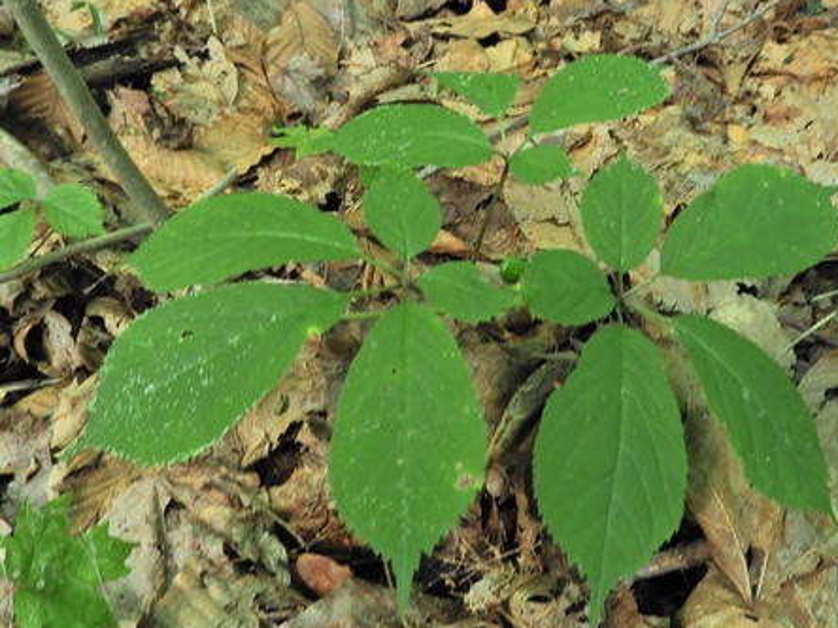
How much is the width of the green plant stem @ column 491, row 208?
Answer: Close to 0.2 centimeters.
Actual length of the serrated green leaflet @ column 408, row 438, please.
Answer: Around 9.7 centimeters long.
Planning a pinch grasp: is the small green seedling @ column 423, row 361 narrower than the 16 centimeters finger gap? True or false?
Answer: false
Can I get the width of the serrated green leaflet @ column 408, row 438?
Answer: My estimate is 4.8 centimeters.
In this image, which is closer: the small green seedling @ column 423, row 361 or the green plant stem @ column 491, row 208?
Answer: Closer: the small green seedling
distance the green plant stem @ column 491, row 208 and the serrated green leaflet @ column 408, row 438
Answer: Around 11.4 centimeters, point to point.
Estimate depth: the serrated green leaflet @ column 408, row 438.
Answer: That's 31.2 centimeters.
